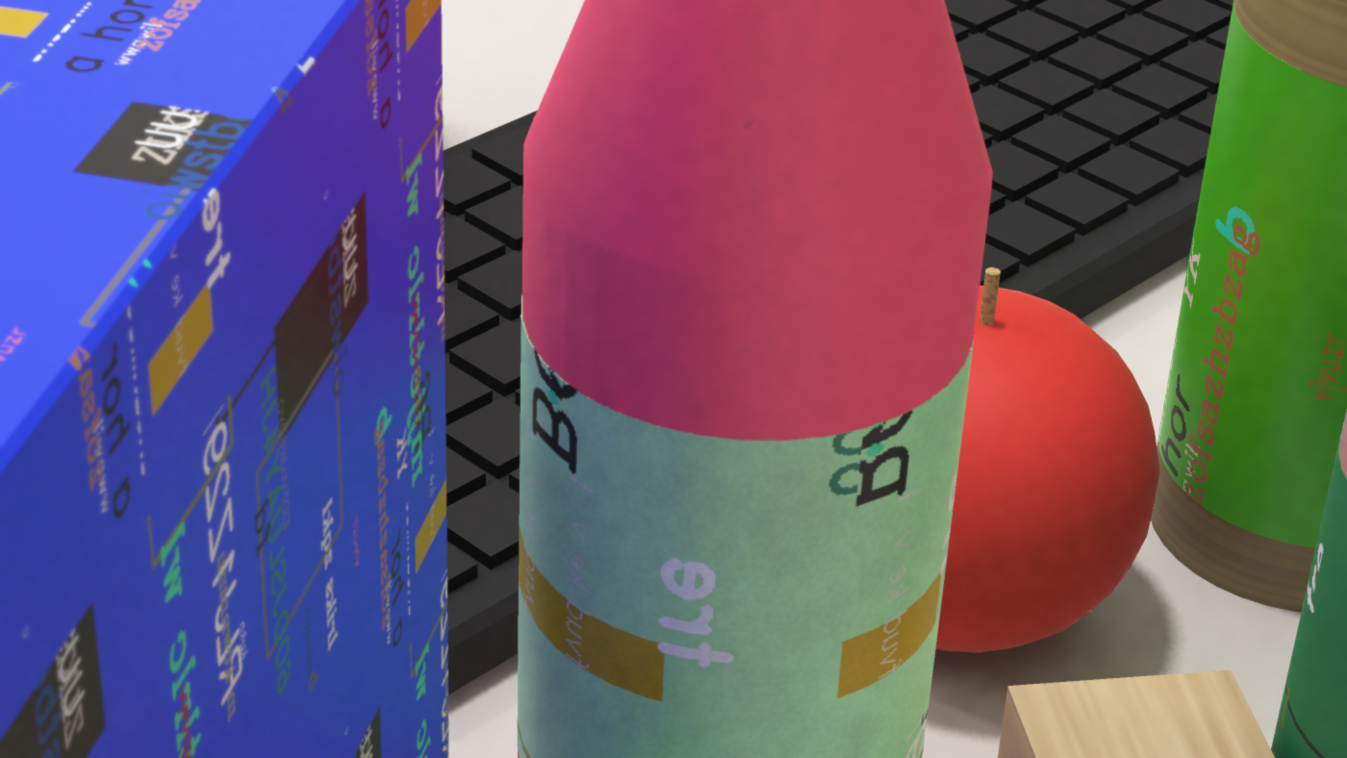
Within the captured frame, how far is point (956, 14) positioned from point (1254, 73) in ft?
0.69

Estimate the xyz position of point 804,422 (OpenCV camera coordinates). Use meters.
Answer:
(0.016, 0.005, 0.327)

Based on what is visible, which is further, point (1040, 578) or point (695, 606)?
point (1040, 578)

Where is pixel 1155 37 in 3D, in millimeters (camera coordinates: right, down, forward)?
(117, -83, 645)

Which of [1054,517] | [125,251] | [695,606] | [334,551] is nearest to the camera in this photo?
[125,251]

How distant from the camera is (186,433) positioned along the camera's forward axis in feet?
0.77

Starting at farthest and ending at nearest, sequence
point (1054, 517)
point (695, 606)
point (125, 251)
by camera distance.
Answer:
point (1054, 517) → point (695, 606) → point (125, 251)

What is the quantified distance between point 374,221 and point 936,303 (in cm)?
8.0

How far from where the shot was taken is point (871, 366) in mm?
326

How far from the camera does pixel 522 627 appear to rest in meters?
0.37

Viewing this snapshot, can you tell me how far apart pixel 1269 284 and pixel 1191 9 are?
0.22 metres

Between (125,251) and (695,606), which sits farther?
(695,606)

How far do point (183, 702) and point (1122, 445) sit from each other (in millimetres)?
237

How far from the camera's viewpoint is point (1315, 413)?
1.526 feet

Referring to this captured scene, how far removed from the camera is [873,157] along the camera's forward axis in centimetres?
31.5

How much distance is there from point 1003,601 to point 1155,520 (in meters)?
0.07

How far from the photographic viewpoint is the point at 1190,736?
0.41 m

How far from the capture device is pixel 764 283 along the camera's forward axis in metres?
0.32

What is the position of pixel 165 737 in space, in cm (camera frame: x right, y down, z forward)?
(-4.6, 3.2, 24.1)

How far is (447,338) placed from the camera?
52.3 cm

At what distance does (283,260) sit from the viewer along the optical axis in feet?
0.83

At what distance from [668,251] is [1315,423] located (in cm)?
18.9

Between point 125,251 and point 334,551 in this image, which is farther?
point 334,551
